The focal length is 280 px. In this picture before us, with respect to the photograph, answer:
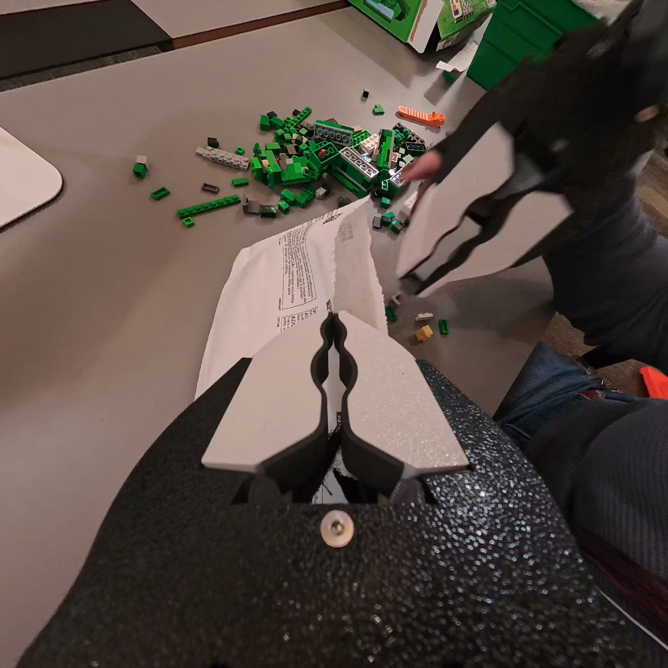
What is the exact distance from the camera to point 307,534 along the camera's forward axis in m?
0.049

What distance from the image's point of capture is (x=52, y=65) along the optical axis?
0.310 meters

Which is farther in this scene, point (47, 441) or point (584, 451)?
point (584, 451)

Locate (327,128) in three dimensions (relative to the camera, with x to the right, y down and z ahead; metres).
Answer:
(-0.008, -0.256, 0.349)

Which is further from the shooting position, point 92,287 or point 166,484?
point 92,287

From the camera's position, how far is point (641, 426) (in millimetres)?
249

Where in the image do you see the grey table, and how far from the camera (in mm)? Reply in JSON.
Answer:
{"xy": [90, 289], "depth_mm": 236}

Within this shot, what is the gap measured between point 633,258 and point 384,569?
0.375 m

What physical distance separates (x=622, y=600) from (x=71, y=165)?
1.909 ft

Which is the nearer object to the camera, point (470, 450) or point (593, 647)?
point (593, 647)

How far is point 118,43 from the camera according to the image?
34.4 centimetres

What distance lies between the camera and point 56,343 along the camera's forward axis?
0.217 metres

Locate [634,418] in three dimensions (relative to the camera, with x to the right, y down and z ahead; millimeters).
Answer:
(281, 79, 263)

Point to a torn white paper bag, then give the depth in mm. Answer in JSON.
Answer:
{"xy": [289, 281], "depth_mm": 153}

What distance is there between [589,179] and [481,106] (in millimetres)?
69

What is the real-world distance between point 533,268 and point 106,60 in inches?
23.02

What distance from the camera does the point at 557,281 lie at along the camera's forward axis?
32.0 cm

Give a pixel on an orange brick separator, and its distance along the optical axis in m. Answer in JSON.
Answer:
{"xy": [421, 116], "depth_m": 0.421}

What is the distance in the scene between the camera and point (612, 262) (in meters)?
0.274

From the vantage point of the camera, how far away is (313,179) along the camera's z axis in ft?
1.029
